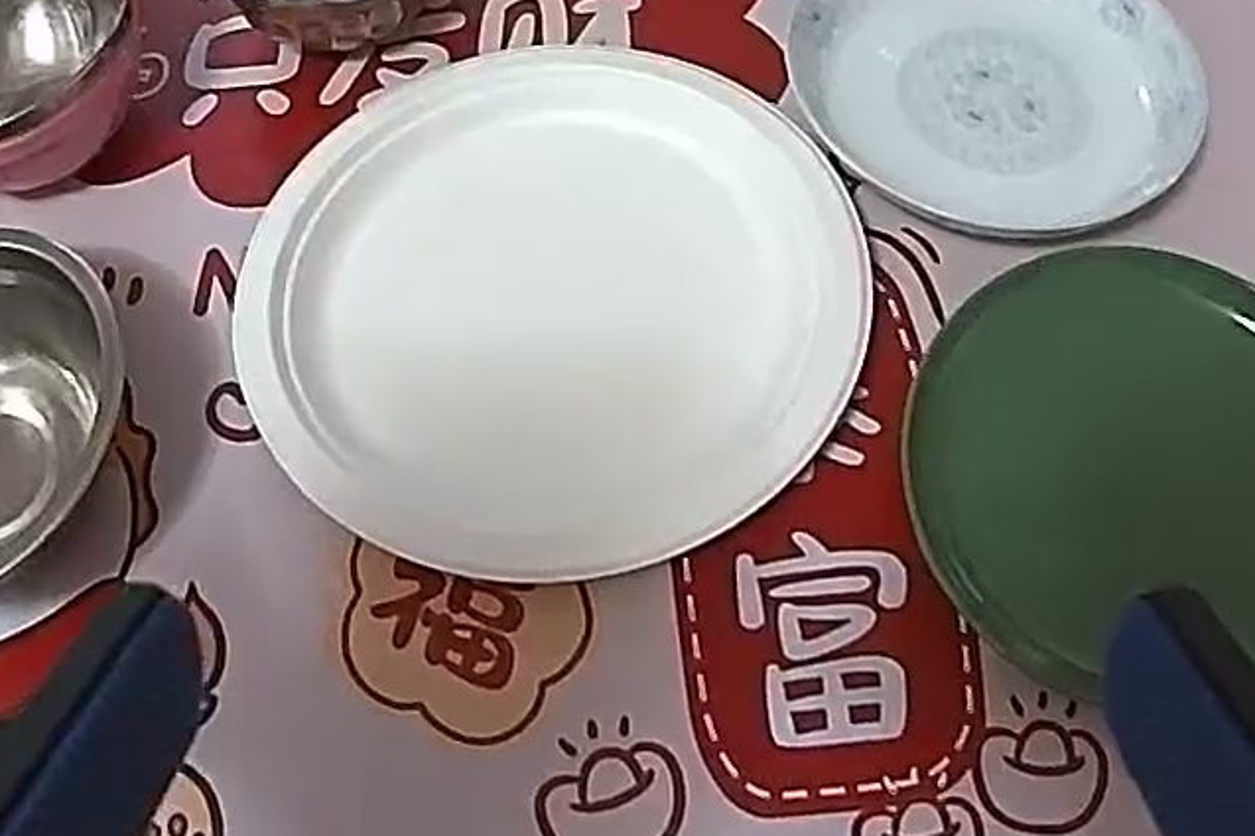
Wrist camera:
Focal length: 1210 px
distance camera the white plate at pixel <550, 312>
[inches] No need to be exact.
The camera is 17 in from the white plate at pixel <550, 312>.
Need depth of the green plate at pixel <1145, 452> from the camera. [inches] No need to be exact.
Maybe 15 in.
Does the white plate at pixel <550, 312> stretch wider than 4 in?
Yep.
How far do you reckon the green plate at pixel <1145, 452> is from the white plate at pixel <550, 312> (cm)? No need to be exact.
Best guess: 22 cm.
